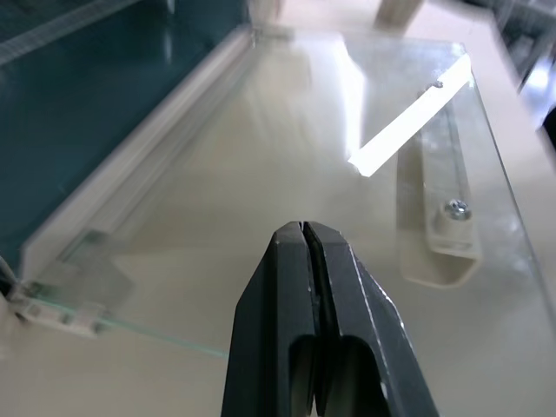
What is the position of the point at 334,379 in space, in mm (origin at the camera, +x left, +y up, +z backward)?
(-10, -30, -61)

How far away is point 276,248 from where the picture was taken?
0.241ft

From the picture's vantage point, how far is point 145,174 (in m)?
0.193

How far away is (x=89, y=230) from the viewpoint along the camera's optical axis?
0.533 feet

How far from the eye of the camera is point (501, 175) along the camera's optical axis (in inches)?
10.42

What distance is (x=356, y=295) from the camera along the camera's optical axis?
64mm

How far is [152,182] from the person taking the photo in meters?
0.191

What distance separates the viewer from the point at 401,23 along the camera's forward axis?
460 millimetres

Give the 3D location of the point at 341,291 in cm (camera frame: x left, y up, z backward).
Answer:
(-1.2, -1.5, -6.4)

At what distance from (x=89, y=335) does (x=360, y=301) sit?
0.393ft

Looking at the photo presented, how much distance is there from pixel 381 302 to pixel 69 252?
144 mm

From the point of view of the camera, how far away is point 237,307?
2.61 inches

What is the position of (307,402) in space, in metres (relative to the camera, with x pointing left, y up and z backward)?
(-0.005, -0.035, -0.061)

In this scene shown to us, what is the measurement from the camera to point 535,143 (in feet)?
1.035
